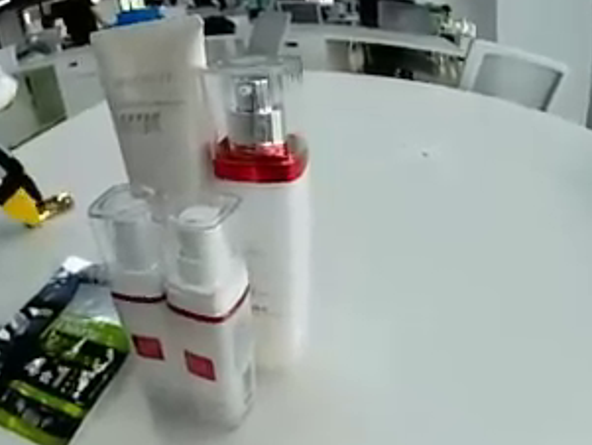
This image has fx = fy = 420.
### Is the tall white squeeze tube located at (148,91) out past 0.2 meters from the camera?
Nope.

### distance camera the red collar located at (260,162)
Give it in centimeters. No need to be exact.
17 centimeters.

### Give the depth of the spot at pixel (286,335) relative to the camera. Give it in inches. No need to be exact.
9 inches.

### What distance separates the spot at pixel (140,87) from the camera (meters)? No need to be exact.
0.17 meters.

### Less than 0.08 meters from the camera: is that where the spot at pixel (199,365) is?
Nope.

